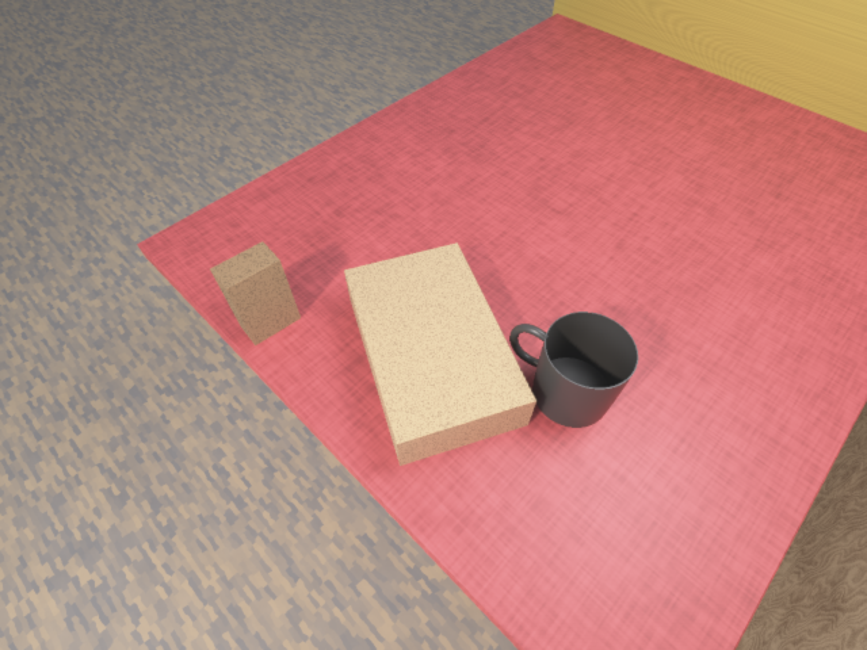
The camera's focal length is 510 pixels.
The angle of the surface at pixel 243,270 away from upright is 88°.
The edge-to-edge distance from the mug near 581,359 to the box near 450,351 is 0.9 cm.
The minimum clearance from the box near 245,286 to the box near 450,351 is 6.5 cm.
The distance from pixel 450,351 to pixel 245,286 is 23.0 cm.
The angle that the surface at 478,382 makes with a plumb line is 90°.
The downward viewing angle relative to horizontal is 54°.
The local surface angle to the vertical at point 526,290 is 90°.
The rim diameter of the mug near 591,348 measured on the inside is 8.9 cm.
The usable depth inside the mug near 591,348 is 8.5 cm.
